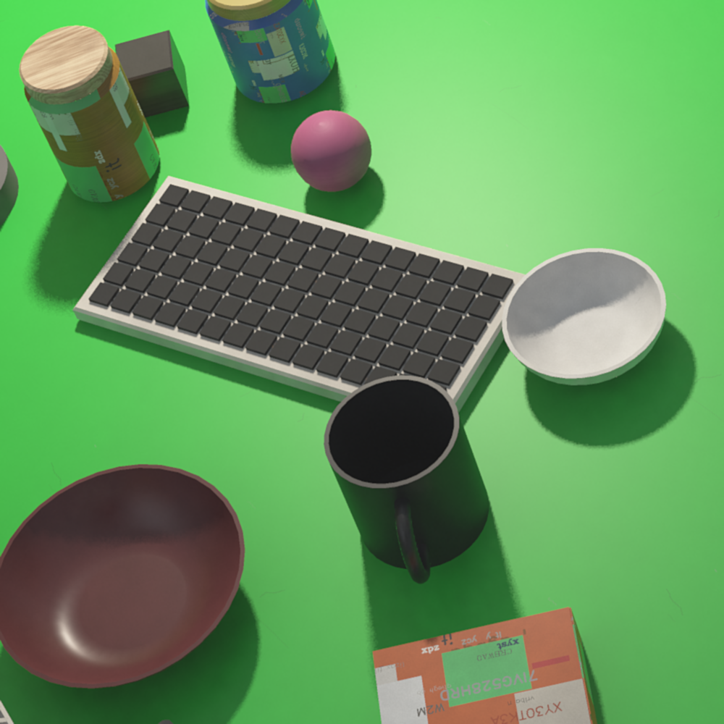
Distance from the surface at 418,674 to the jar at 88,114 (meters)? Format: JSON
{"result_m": 0.51}

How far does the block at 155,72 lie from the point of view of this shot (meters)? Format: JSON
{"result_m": 1.95}

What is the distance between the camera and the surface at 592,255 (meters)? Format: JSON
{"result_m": 1.76}

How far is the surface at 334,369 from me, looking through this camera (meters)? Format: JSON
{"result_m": 1.77}

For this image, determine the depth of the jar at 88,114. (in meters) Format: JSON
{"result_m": 1.86}

